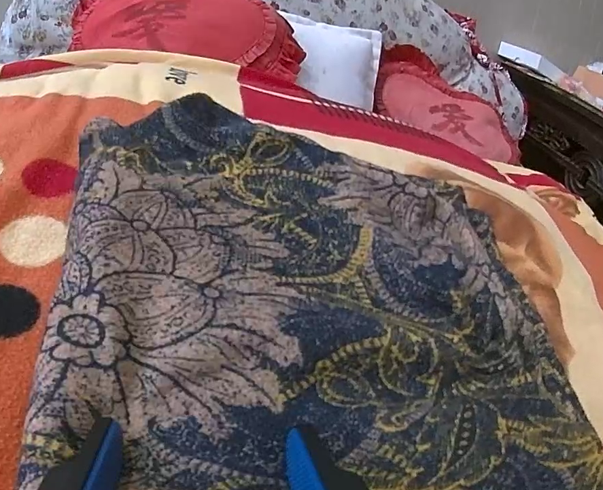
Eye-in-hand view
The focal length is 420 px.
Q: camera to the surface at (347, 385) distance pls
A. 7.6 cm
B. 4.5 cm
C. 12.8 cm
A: C
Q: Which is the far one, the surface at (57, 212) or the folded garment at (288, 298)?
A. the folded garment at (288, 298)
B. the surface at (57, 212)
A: B
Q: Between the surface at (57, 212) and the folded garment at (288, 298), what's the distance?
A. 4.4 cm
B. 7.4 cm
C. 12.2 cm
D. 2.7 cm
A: C
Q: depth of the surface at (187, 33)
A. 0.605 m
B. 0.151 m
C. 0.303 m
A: A
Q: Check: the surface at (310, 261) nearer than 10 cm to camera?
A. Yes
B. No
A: B
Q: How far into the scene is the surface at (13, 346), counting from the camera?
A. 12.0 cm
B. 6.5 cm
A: A
